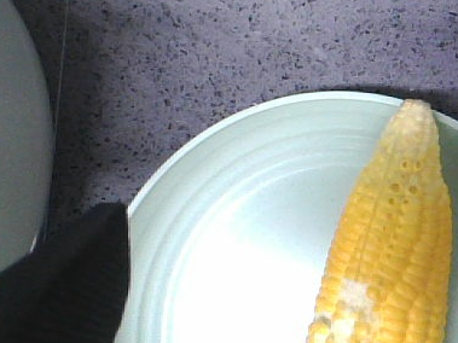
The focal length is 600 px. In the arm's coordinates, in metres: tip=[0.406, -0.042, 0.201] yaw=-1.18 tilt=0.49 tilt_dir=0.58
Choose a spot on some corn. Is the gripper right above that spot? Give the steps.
Corn: at (375, 341)
Where the gripper would land: (336, 212)
Gap right in the picture ≈ 0.014 m
Gap up in the picture ≈ -0.035 m
Picture right, in the arm's axes = (cos(yaw), sin(yaw)) = (cos(-1.18), sin(-1.18)) = (0.381, -0.925)
Picture up, in the arm's axes = (-sin(yaw), cos(yaw)) = (0.925, 0.381)
Move = gap right × picture right + gap up × picture up = 0.014 × (0.381, -0.925) + (-0.035) × (0.925, 0.381) = (-0.027, -0.026) m
Target = tip + move = (0.406, -0.042) + (-0.027, -0.026) = (0.379, -0.068) m
Distance to move = √((-0.027)² + (-0.026)²) = 0.037 m
Lined up (within 0.02 m)? 0.037 ≥ 0.02, so no
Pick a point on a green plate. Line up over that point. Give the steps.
Green plate: at (235, 220)
Where the gripper would land: (336, 212)
Gap right in the picture ≈ -0.041 m
Gap up in the picture ≈ -0.003 m
Picture right, in the arm's axes = (cos(yaw), sin(yaw)) = (cos(-1.18), sin(-1.18)) = (0.381, -0.925)
Picture up, in the arm's axes = (-sin(yaw), cos(yaw)) = (0.925, 0.381)
Move = gap right × picture right + gap up × picture up = -0.041 × (0.381, -0.925) + (-0.003) × (0.925, 0.381) = (-0.018, 0.037) m
Target = tip + move = (0.406, -0.042) + (-0.018, 0.037) = (0.388, -0.005) m
Distance to move = √((-0.018)² + 0.037²) = 0.041 m
Lined up before moving (within 0.02 m)? 0.041 ≥ 0.02, so no
